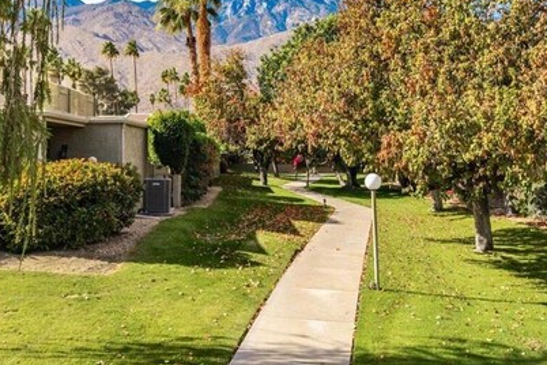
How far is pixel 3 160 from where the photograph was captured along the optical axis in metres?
5.37

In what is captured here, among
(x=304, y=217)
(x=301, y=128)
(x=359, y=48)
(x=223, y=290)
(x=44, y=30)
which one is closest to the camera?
(x=44, y=30)

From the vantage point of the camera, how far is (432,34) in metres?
16.2

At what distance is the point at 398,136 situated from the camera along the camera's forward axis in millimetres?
16115

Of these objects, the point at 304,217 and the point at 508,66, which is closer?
the point at 508,66

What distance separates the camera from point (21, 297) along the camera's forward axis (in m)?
11.4

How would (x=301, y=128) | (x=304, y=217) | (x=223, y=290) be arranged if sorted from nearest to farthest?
(x=223, y=290) < (x=304, y=217) < (x=301, y=128)

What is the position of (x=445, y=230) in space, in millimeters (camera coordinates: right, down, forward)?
(6716, 1878, 23279)

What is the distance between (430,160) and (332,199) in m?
19.0

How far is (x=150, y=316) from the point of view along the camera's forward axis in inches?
426

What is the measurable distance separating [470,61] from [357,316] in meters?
7.98

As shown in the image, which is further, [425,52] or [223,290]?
[425,52]

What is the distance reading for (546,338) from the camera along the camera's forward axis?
34.1 ft

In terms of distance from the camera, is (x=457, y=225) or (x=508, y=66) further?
(x=457, y=225)

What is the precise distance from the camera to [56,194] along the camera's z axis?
14.4m

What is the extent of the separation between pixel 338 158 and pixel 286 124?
39.9 ft

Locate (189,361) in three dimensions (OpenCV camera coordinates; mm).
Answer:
(-1193, 2564, 8931)

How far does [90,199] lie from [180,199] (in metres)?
8.58

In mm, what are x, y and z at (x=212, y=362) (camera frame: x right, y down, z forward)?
(-862, 2589, 8930)

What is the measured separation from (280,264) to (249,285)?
2163 mm

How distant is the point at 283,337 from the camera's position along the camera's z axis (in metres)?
10.1

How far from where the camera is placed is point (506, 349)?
973 cm

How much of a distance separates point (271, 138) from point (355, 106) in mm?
19787
